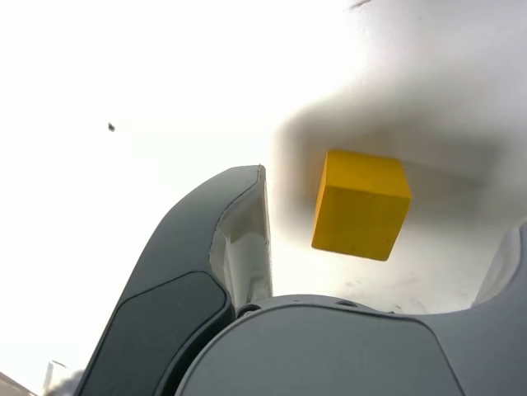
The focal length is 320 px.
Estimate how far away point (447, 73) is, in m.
0.149
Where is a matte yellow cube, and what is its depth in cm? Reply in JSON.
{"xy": [365, 194], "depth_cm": 14.8}
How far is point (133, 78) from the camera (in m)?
0.181
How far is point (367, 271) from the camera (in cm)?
22.6
